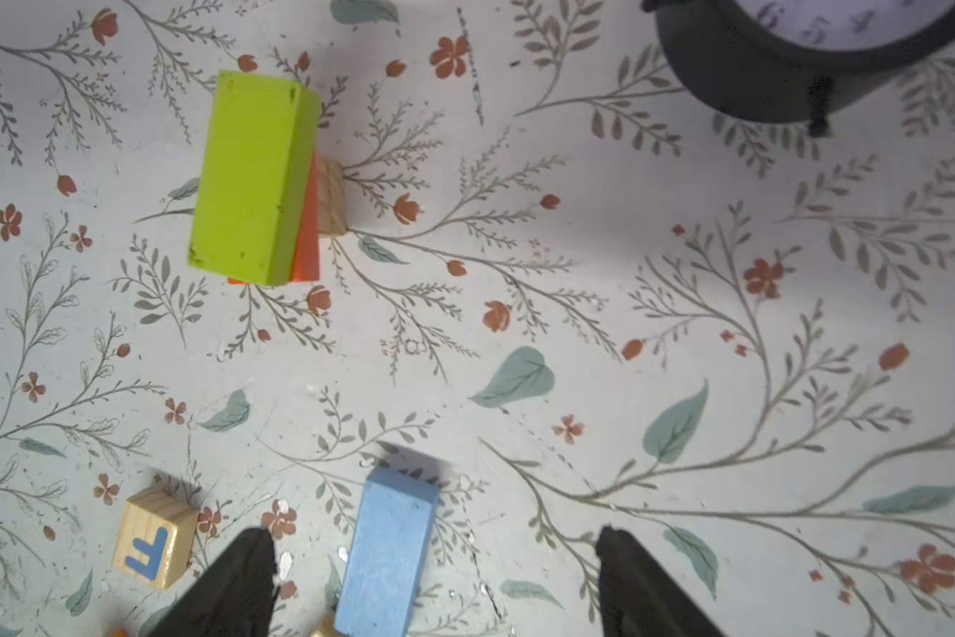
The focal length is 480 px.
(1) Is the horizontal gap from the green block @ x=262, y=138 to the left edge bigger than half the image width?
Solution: No.
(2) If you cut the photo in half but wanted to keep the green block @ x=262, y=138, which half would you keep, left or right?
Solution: Left.
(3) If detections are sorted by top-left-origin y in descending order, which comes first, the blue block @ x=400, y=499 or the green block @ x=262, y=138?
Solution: The blue block.
